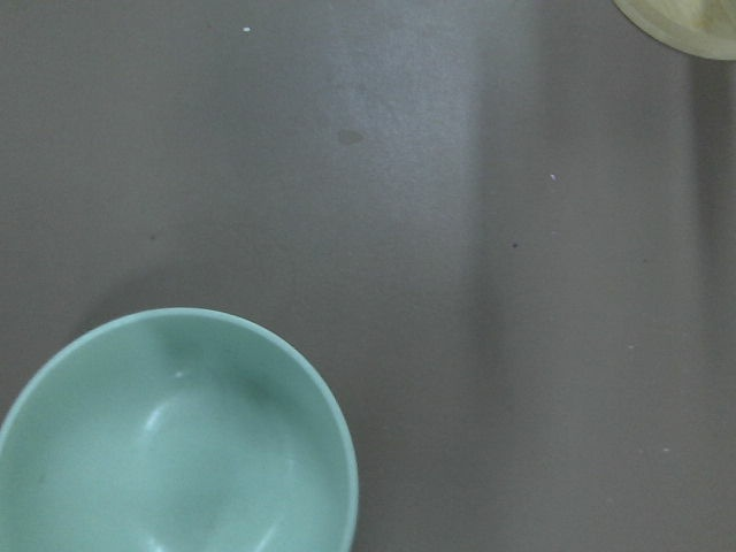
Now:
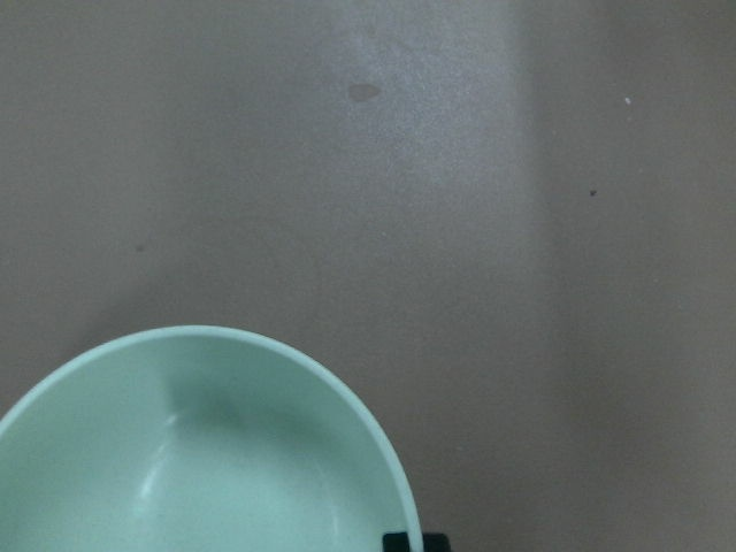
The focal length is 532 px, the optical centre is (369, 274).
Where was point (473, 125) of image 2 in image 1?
[431, 178]
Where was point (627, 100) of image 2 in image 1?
[552, 176]
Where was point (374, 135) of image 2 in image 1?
[353, 173]
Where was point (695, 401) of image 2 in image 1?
[564, 413]
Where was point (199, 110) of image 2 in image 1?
[214, 131]
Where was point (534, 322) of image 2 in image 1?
[455, 338]
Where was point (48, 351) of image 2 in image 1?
[66, 311]
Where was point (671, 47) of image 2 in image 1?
[592, 139]
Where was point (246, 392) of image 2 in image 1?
[227, 364]
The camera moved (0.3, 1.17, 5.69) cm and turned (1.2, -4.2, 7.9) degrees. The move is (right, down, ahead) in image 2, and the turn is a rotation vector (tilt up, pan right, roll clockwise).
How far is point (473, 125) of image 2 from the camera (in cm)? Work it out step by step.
Same point in image 1: (431, 178)
Lens distortion: small
Without the rotation = (431, 178) rotated by (-1.2, 4.2, -7.9) degrees = (457, 178)
Parallax in y = 178 − 125 = 53 px
Pixels from centre = 178 − 274 = -96 px
Depth = (focal length × move down − pixels from centre × move ahead) ÷ parallax = (532 × 1.17 − (-96) × 5.69) ÷ 53 = (622.44 − (-546.24)) ÷ 53 = 1168.68 ÷ 53 = 22.1 cm
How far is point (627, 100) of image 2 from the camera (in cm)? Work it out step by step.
Same point in image 1: (552, 176)
Lens distortion: small
Without the rotation = (552, 176) rotated by (-1.2, 4.2, -7.9) degrees = (581, 157)
Parallax in y = 157 − 100 = 57 px
Pixels from centre = 157 − 274 = -117 px
Depth = (focal length × move down − pixels from centre × move ahead) ÷ parallax = (532 × 1.17 − (-117) × 5.69) ÷ 57 = (622.44 − (-665.73)) ÷ 57 = 1288.17 ÷ 57 = 22.6 cm
